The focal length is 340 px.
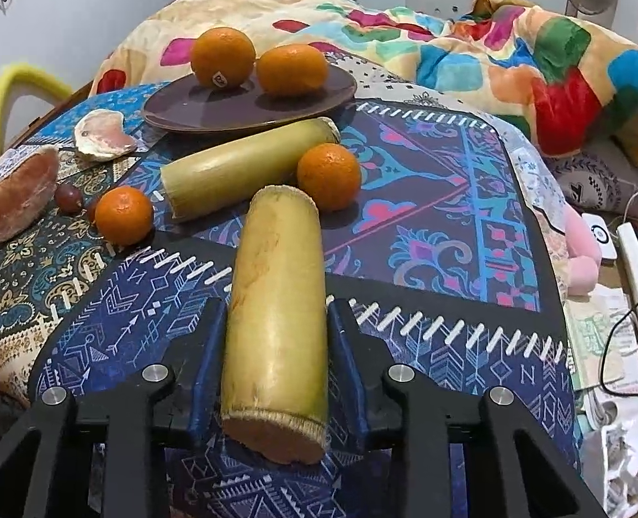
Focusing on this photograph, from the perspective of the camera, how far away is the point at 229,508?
0.09 m

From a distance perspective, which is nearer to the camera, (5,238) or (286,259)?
(286,259)

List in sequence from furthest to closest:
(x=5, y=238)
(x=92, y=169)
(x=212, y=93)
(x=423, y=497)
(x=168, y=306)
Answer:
(x=212, y=93) > (x=92, y=169) > (x=5, y=238) > (x=168, y=306) > (x=423, y=497)

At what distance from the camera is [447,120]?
0.866 feet

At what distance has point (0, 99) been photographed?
27.87 inches

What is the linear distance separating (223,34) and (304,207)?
0.792ft

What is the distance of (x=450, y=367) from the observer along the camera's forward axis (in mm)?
128

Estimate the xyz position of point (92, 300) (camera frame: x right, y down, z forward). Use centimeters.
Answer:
(-11.0, 2.3, 14.1)

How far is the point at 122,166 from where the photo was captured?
0.23 m

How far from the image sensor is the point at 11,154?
26.4cm

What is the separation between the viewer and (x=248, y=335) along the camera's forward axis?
0.10m

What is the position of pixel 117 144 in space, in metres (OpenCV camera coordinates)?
(-0.164, -0.093, 0.233)

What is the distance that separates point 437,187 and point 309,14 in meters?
0.71

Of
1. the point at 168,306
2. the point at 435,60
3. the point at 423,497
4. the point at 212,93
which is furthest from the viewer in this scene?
the point at 435,60

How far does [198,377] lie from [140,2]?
208.4cm

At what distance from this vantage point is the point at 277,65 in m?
0.25

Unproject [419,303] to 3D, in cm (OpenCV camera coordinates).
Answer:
(4.5, 2.0, 14.9)

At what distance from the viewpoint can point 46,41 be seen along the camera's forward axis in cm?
83.2

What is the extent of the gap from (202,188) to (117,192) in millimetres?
49

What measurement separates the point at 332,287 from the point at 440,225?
0.07m

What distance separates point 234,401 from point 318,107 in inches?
9.44

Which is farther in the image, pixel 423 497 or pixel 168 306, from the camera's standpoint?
pixel 168 306

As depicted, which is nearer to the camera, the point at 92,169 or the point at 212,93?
the point at 92,169
